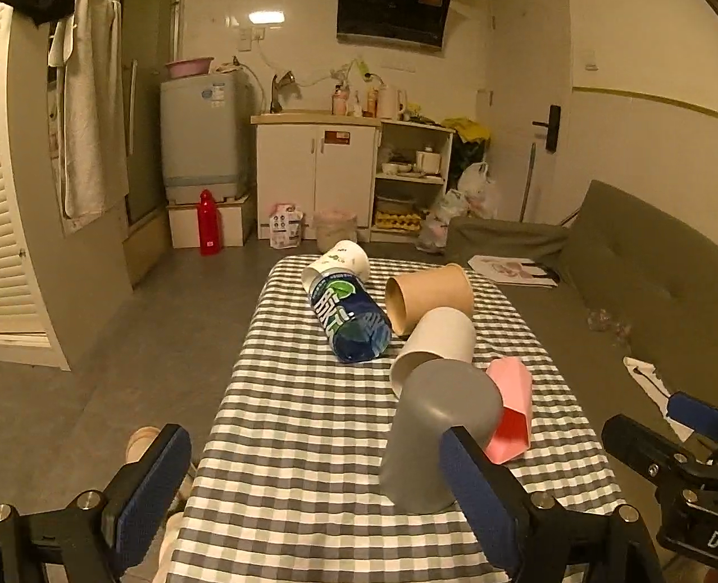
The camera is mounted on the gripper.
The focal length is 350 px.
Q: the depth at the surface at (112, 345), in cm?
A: 106.0 centimetres
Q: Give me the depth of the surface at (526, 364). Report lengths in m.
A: 0.396 metres
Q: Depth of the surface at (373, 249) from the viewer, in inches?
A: 82.6 inches
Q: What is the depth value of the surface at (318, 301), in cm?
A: 39.6 centimetres
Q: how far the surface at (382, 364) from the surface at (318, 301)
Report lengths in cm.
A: 10.2 centimetres
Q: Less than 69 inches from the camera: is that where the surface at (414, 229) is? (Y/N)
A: N
